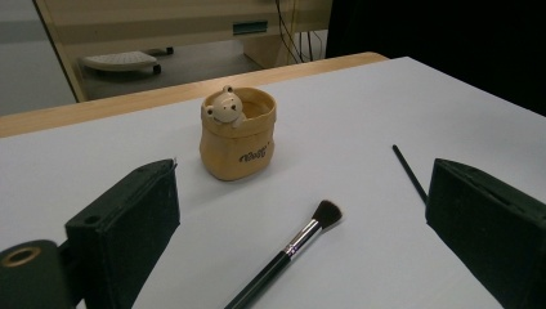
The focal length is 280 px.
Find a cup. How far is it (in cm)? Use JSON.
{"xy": [237, 134], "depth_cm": 27.3}
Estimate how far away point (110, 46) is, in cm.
125.7
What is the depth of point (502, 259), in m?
0.067
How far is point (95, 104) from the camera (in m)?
0.442
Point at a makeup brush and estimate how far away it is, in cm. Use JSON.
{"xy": [287, 252], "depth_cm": 24.0}
